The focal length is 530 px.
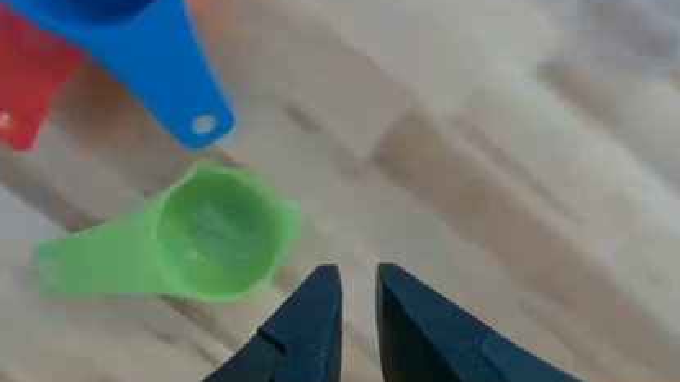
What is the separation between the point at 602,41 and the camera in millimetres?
295

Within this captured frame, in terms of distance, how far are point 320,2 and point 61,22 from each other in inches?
5.13

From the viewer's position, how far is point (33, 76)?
0.724ft

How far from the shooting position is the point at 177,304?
294 mm

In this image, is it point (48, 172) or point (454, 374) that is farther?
point (48, 172)

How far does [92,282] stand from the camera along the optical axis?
0.858ft

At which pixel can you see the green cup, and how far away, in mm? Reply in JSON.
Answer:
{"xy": [207, 238], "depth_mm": 282}

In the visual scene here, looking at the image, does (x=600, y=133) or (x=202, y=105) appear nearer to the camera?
(x=202, y=105)

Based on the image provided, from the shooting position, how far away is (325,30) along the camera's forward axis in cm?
28.4

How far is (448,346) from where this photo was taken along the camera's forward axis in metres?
0.070

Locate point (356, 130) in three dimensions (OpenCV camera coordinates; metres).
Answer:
(0.008, -0.033, 0.291)

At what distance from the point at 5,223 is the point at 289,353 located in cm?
28.1

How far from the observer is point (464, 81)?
0.958 ft

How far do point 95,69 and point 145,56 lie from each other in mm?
70

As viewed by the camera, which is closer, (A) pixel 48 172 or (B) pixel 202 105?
(B) pixel 202 105

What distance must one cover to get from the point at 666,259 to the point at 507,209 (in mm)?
98

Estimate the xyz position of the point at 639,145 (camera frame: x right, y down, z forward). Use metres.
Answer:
(0.166, -0.025, 0.303)

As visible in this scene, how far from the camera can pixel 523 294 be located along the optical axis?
12.10 inches
